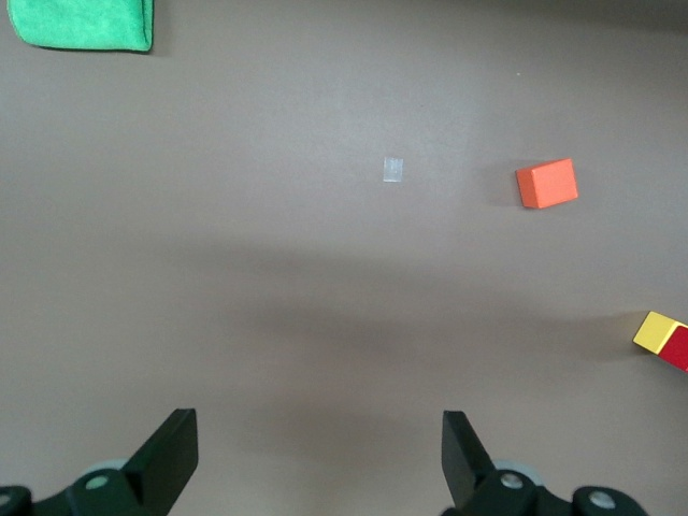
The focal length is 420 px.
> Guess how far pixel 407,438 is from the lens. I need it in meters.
Looking through the camera, pixel 407,438 is about 0.610 m away.
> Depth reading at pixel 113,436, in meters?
In this image, the depth of pixel 113,436 is roughly 0.610 m.
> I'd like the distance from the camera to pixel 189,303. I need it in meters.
Pixel 189,303 lies at roughly 0.571 m from the camera.
